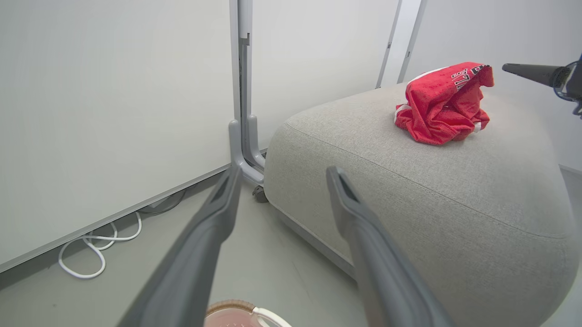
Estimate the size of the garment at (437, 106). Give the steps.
Actual size ≈ 15.8 cm
Endpoints: (395, 115), (482, 97)
Size in the image = sqrt((482 - 395)^2 + (115 - 97)^2) = 89 px
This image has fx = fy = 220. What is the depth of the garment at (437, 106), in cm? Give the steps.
Depth = focal length * actual size / size in the image = 220 * 15.8 / 89 = 39.1 cm
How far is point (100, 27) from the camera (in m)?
0.409
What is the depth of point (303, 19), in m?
0.788
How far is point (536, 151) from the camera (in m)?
0.412
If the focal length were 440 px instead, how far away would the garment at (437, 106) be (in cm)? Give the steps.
Depth = focal length * actual size / size in the image = 440 * 15.8 / 89 = 78.1 cm
